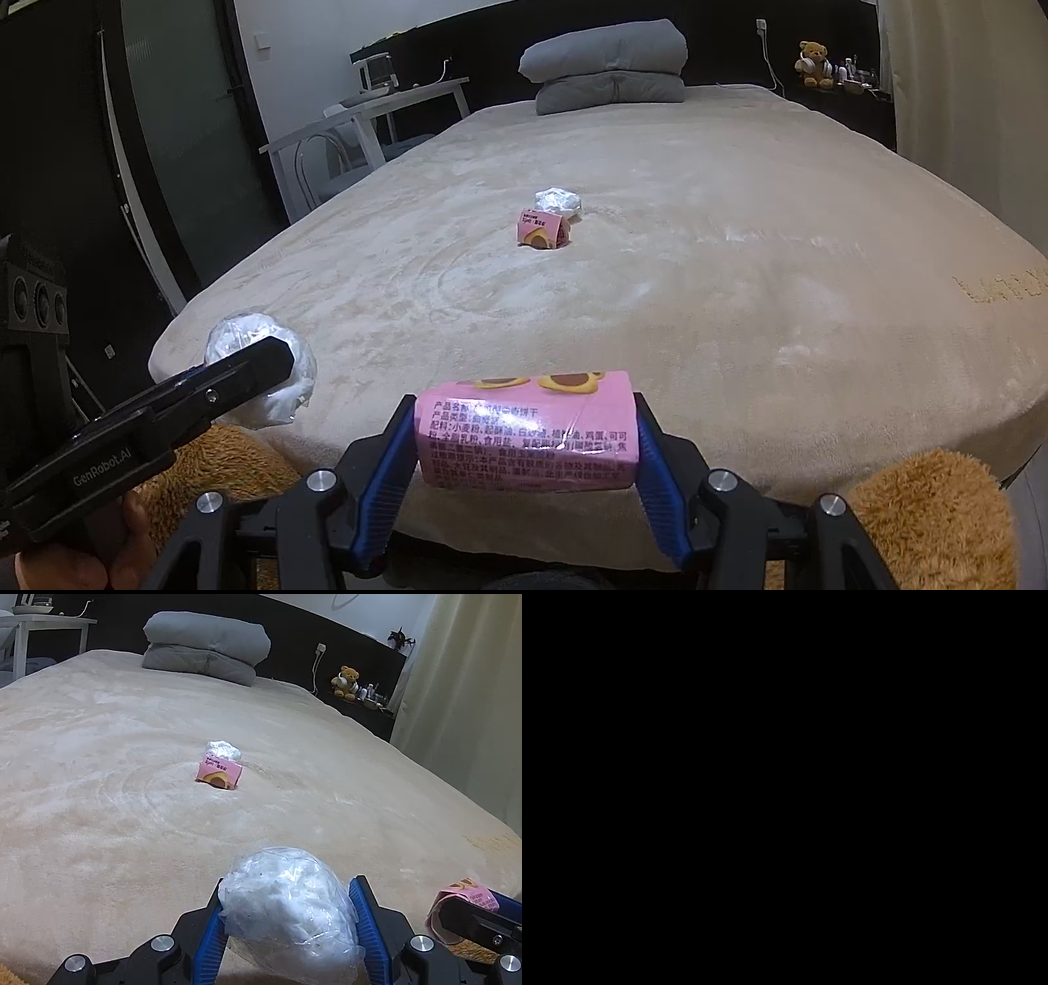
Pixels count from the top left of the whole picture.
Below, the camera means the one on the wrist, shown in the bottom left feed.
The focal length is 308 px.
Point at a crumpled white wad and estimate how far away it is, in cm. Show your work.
Position in the image: (223, 749)
Edges: (206, 745), (241, 754)
Size in pixels = sqrt((241 - 206)**2 + (754 - 745)**2) = 36 px
True size ~ 6.0 cm
Depth = focal length * true size / size in pixels = 308 * 6.0 / 36 = 51.3 cm
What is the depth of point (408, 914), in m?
0.35
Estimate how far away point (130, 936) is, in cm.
21.0
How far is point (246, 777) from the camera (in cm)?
48.9
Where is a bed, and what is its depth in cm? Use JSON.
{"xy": [43, 827], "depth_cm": 23.1}
